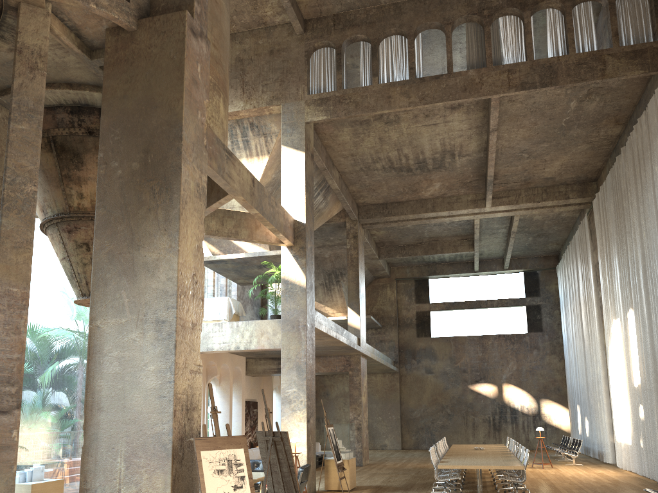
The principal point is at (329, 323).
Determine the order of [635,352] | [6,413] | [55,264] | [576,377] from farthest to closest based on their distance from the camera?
1. [55,264]
2. [576,377]
3. [635,352]
4. [6,413]

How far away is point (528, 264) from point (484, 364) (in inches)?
214

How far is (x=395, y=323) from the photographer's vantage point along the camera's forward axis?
2908cm

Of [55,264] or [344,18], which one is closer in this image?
[344,18]

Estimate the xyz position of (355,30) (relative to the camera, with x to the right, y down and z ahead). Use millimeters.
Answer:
(650, -7132, 13764)

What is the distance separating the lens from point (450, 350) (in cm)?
2851

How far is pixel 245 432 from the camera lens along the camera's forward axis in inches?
817

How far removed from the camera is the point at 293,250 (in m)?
13.3

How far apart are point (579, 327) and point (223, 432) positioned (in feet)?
46.7

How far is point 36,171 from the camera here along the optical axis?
20.1 feet

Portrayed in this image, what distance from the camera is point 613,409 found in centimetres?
1743

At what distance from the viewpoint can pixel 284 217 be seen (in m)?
12.7

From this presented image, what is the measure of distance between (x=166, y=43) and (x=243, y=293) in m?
15.1

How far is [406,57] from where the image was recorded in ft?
44.8

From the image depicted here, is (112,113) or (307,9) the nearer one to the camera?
(112,113)

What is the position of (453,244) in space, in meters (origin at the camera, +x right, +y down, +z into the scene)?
(5.57, -3.48, 25.19)

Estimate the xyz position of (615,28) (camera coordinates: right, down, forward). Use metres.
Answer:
(6.19, -6.37, 12.21)

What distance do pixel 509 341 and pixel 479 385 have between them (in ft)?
8.68

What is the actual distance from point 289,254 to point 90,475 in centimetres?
812

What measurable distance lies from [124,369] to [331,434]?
7.21 metres

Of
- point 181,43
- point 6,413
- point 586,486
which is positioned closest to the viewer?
point 6,413

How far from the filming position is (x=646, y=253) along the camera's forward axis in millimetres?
13521

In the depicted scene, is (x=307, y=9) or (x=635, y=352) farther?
(x=635, y=352)
